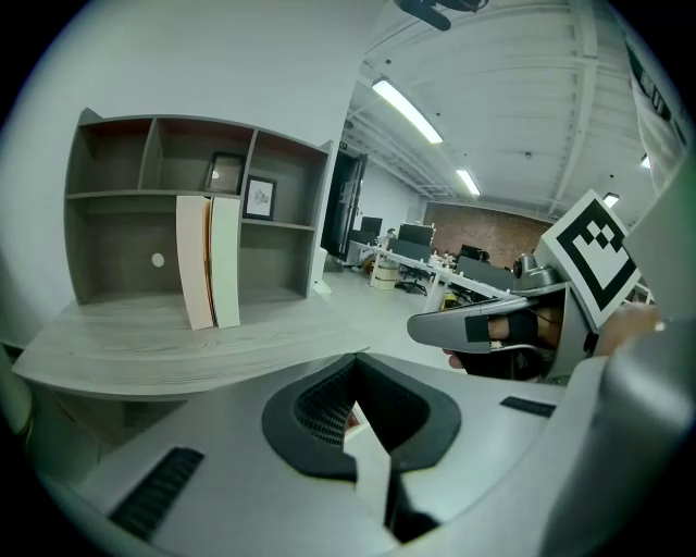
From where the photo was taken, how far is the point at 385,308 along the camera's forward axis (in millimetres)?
2442

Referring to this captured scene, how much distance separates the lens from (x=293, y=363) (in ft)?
1.08

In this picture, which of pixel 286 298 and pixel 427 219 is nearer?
pixel 286 298

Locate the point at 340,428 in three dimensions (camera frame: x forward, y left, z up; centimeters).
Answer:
(8.2, 0.7, -9.8)

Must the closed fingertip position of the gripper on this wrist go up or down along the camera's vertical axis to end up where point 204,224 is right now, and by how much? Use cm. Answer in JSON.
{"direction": "up", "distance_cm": 16.7}

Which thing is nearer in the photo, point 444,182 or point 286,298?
point 286,298

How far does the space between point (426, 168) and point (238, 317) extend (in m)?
4.32

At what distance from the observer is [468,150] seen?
2149 mm

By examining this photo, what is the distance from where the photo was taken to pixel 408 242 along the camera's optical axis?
2554 mm

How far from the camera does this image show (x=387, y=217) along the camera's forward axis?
4.14 metres

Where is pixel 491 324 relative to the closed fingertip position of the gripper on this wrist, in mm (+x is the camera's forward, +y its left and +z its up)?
(-14, -93, 17)

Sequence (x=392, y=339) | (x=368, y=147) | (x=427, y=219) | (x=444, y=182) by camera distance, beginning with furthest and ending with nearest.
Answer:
(x=427, y=219)
(x=444, y=182)
(x=368, y=147)
(x=392, y=339)

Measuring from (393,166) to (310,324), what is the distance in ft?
13.88

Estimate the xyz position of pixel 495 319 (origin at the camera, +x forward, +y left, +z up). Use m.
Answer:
(0.094, -0.103, -0.032)

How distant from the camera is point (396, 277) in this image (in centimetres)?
334.5

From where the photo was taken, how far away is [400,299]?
293.3 cm

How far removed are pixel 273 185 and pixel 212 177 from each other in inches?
8.47

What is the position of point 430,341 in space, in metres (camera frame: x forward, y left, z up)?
(0.133, -0.070, -0.059)

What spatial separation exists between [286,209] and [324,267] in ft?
9.90

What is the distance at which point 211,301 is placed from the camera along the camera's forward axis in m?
0.34

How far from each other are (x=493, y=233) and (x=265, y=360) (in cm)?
558.6

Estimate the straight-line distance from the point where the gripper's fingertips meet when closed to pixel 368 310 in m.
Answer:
2.20

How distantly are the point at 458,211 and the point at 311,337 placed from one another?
558.2 cm

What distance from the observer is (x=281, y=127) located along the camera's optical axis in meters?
0.47

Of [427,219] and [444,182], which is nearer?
[444,182]

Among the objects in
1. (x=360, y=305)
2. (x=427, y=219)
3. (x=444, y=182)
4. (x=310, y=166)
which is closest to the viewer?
(x=310, y=166)

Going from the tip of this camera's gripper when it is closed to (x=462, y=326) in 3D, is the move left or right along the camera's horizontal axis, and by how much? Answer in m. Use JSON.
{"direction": "right", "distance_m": 0.078}
